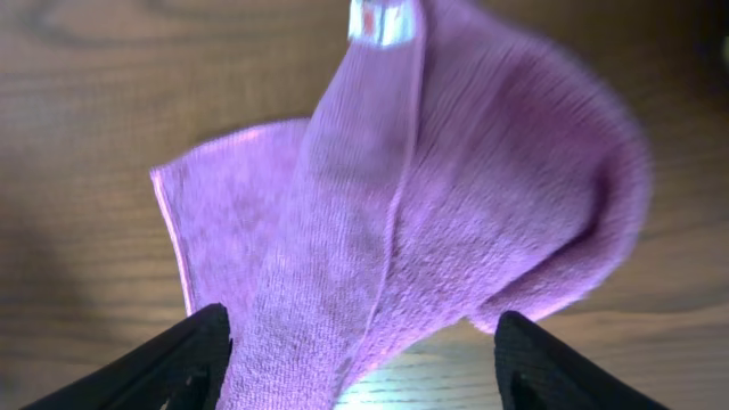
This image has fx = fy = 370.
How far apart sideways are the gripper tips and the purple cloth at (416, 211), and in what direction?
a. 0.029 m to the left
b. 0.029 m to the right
b
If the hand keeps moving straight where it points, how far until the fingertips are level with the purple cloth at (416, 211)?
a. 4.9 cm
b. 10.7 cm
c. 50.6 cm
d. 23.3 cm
b
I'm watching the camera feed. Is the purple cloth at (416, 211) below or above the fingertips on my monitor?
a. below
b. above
b
